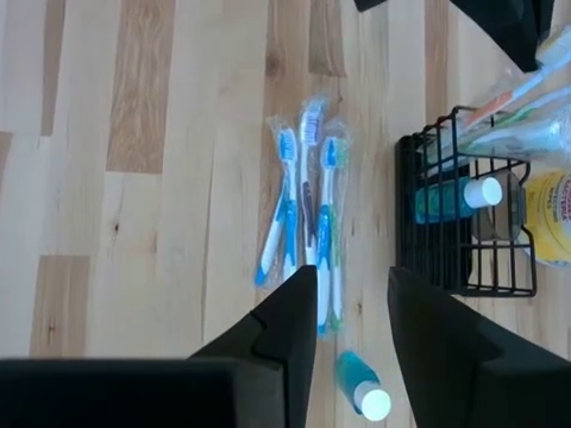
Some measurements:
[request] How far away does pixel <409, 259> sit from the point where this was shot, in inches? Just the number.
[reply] 14.5
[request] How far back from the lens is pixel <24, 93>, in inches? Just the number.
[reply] 13.4
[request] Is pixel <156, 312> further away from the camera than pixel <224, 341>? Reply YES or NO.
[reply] YES.
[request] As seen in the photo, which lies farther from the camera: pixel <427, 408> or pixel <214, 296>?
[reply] pixel <214, 296>
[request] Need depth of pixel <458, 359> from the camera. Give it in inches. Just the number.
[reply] 2.4
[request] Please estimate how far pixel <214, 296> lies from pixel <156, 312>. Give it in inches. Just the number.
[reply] 2.0
